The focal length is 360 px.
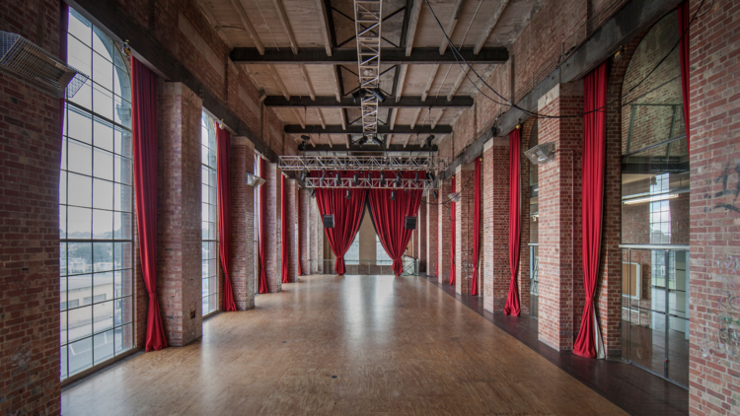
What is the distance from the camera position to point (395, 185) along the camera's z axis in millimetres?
14055

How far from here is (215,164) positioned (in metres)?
8.30

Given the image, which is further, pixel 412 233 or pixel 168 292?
pixel 412 233

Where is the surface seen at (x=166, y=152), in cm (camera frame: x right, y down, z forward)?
(-314, -86, 558)

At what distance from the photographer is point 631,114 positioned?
5258mm

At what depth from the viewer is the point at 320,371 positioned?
4.78 metres

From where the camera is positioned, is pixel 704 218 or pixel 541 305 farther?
pixel 541 305

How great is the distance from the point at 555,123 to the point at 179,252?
20.1 feet

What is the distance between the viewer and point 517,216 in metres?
7.86

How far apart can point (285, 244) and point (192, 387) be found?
9.60 metres

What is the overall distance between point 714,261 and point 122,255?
6.65 metres

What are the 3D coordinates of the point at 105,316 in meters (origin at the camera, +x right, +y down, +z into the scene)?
(-3.41, 1.40, 4.66)

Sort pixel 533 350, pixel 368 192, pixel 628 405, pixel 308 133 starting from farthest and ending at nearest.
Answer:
pixel 368 192 > pixel 308 133 > pixel 533 350 > pixel 628 405

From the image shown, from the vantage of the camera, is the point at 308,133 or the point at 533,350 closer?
the point at 533,350

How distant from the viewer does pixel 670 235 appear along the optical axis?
4.75 meters

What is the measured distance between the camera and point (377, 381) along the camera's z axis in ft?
14.7

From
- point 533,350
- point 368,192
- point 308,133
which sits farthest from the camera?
point 368,192

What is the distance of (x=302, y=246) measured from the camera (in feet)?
54.5

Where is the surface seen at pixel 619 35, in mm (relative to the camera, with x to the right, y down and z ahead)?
(2913, -2013, 4230)

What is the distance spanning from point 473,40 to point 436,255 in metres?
10.1

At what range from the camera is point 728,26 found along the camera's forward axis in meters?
2.90

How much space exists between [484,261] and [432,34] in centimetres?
537

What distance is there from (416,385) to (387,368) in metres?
0.68
